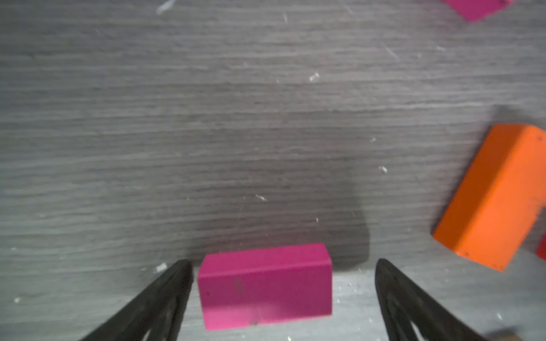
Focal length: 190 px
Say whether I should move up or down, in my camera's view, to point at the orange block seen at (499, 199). up
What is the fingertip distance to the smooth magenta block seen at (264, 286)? roughly 0.6 inches
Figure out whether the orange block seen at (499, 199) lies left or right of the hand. right
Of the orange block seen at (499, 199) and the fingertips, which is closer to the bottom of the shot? the fingertips
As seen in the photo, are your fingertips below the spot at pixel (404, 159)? yes
